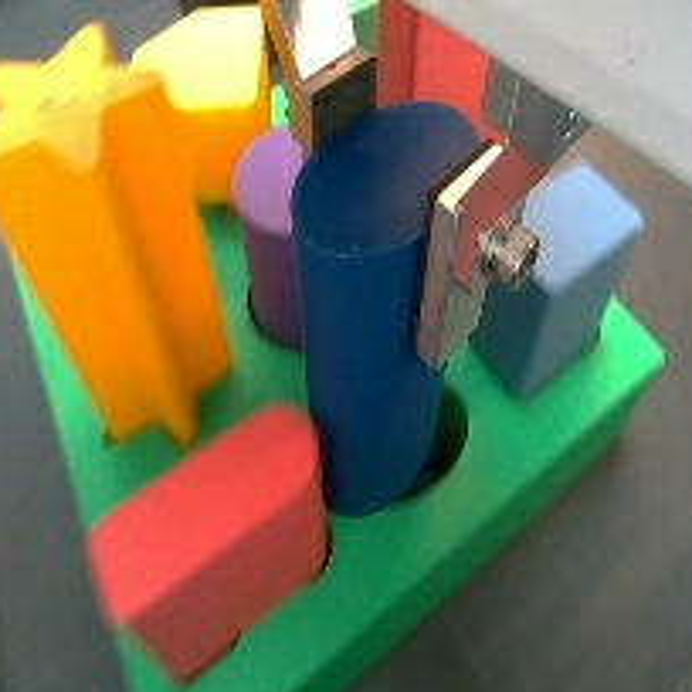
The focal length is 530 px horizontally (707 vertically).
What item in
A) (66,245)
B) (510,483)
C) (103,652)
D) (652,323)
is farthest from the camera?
(652,323)

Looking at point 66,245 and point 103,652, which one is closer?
point 66,245

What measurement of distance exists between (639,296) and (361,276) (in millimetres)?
250

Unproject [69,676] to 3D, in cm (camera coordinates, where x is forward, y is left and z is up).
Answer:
(21.6, 11.5, -10.4)

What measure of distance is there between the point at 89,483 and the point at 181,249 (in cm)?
8.0

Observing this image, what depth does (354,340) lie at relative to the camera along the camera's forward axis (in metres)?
0.138

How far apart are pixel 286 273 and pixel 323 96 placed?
0.073m

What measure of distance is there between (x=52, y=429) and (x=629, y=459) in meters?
0.293

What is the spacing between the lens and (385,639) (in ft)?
0.667

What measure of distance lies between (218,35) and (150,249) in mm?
119

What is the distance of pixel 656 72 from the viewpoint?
0.200ft

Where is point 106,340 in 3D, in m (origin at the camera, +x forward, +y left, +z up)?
(0.183, 0.082, 0.001)

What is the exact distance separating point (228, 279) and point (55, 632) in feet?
0.455

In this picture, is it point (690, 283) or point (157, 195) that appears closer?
point (157, 195)

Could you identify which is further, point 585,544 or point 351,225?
point 585,544

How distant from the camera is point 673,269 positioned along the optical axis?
0.319 meters

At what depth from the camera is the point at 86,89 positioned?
0.486 feet

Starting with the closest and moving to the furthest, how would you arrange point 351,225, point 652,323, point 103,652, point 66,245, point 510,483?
point 351,225, point 66,245, point 510,483, point 103,652, point 652,323

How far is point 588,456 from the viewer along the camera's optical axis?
9.65 inches

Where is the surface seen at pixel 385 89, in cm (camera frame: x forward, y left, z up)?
(21.7, -1.6, 7.7)

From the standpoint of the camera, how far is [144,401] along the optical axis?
8.12 inches

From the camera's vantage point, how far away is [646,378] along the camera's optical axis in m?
0.227

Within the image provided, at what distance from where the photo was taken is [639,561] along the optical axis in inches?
9.18
